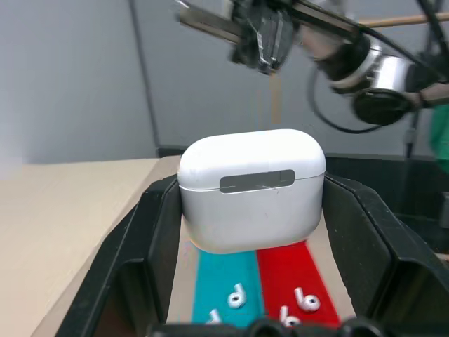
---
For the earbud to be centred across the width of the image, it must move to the left.
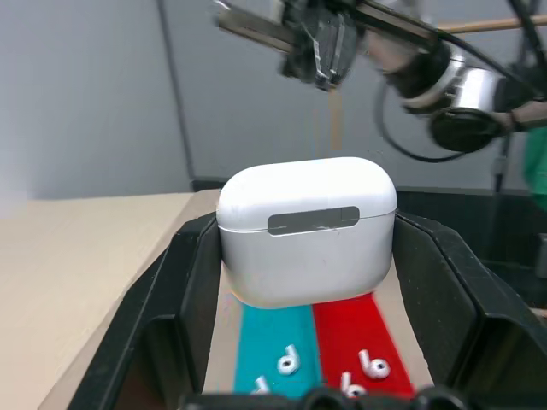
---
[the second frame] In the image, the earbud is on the right.
